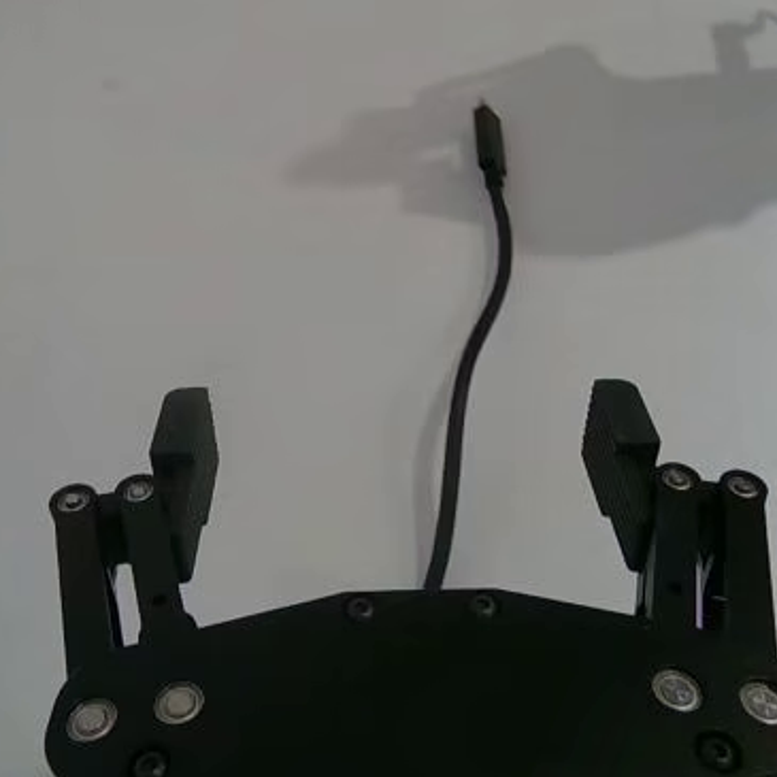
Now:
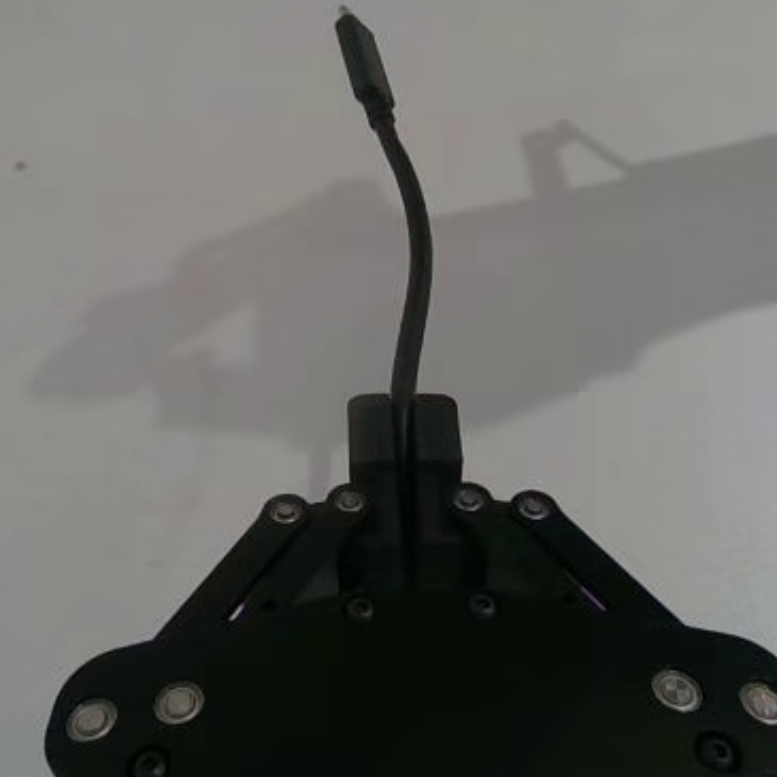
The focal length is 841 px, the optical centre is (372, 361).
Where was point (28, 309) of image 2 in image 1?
[152, 238]
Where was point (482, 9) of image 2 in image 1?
[574, 11]
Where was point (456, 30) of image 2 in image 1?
[548, 28]
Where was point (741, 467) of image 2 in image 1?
[742, 411]
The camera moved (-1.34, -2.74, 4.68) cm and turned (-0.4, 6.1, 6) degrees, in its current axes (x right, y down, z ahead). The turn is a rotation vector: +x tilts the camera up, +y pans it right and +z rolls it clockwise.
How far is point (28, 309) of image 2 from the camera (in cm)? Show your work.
Match in image 1: (152, 238)
Lens distortion: small
With the camera's turn undone = (152, 238) rotated by (0.4, -6.1, -6) degrees = (40, 257)
Shift in y = 257 - 309 = -52 px
Pixels from centre = 257 - 361 = -104 px
Depth = (focal length × move down - pixels from centre × move ahead) / shift = (841 × (-2.74) - (-104) × 4.68) / (-52) = (-2304.34 - (-486.72)) / (-52) = -1817.62 / (-52) = 35.0 cm
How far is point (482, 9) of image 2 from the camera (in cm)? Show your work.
Match in image 1: (574, 11)
Lens distortion: small
With the camera's turn undone = (574, 11) rotated by (0.4, -6.1, -6) degrees = (445, -4)
Shift in x = 445 - 482 = -37 px
Pixels from centre = 445 - 372 = 73 px
Depth = (focal length × move right - pixels from centre × move ahead) / shift = (841 × (-1.34) - 73 × 4.68) / (-37) = (-1126.94 - 341.64) / (-37) = -1468.58 / (-37) = 39.7 cm
